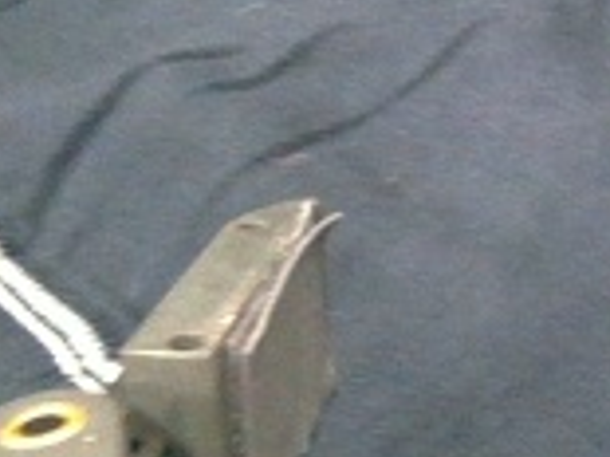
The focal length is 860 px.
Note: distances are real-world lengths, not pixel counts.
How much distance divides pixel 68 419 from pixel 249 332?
0.016m

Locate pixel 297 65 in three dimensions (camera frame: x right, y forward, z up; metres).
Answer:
(-0.001, 0.237, 0.044)

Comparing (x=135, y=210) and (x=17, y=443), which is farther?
(x=135, y=210)

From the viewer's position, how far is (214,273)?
8.9 centimetres

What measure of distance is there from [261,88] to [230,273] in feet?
0.488

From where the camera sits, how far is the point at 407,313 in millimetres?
169

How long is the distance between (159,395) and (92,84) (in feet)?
0.602

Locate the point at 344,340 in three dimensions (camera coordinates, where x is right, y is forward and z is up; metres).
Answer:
(0.008, 0.168, -0.022)

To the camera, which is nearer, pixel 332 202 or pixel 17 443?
pixel 17 443

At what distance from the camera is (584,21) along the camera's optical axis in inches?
8.89

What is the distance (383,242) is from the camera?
0.602 ft

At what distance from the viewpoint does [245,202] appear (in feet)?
0.665

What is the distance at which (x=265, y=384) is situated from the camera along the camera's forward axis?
0.270 feet

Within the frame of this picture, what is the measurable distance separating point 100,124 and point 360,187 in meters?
0.075

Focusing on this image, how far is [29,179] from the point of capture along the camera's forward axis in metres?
0.226

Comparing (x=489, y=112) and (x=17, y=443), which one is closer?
(x=17, y=443)

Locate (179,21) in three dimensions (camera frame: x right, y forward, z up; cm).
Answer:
(-3.6, 26.9, 6.2)

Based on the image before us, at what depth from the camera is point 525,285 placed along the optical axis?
166 millimetres

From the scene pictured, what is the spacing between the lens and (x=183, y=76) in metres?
0.240

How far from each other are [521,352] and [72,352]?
8.8cm

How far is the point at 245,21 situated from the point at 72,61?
5.0 centimetres
